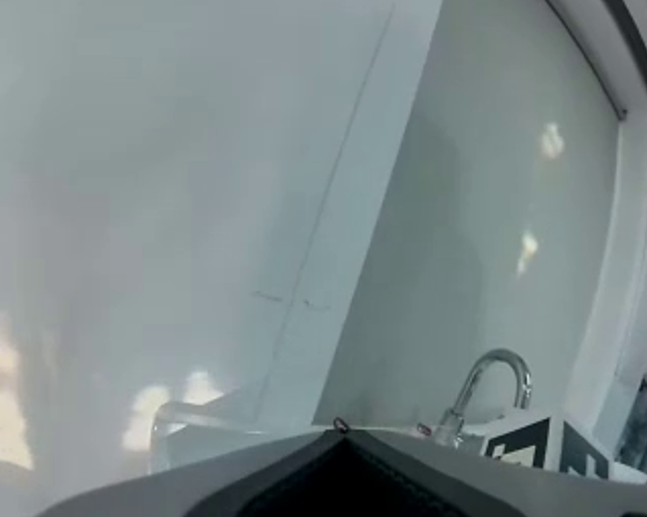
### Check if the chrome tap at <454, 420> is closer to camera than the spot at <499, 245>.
Yes.

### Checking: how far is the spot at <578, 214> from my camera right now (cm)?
111.4

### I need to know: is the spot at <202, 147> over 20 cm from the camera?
Yes.

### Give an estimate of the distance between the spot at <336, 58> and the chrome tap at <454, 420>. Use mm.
680

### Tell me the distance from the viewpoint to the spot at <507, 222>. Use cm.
87.5

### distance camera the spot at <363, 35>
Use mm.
463

